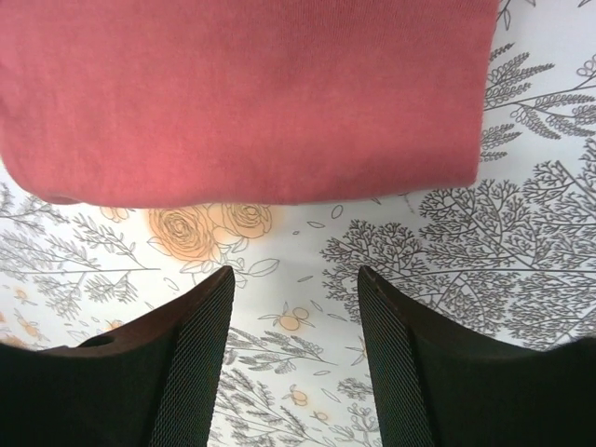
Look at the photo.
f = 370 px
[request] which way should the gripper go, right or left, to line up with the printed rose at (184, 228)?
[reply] left
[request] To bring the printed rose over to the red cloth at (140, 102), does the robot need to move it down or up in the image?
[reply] up
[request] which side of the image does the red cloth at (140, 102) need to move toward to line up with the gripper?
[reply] right
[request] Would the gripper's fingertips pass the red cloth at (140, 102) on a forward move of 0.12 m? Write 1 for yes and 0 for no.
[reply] 1
